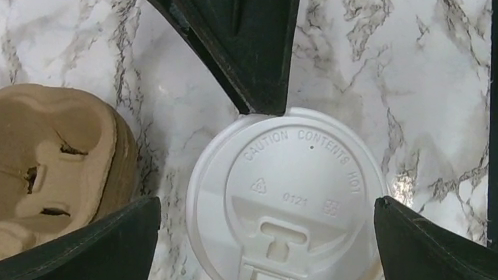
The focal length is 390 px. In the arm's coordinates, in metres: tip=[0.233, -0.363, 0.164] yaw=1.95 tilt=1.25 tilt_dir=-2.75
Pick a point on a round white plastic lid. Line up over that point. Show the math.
Round white plastic lid: at (285, 188)
Going straight down, the gripper lands at: (267, 213)
Gap right in the picture ≈ 0.007 m
Gap up in the picture ≈ 0.012 m
Picture right, in the arm's axes = (cos(yaw), sin(yaw)) = (cos(1.95), sin(1.95)) = (-0.370, 0.929)
Picture up, in the arm's axes = (-sin(yaw), cos(yaw)) = (-0.929, -0.370)
Move = gap right × picture right + gap up × picture up = 0.007 × (-0.370, 0.929) + 0.012 × (-0.929, -0.370) = (-0.014, 0.002) m
Target = tip + move = (0.233, -0.363) + (-0.014, 0.002) = (0.219, -0.361) m
Distance to move = √((-0.014)² + 0.002²) = 0.014 m
Already lined up (within 0.02 m)? 0.014 < 0.02, so yes
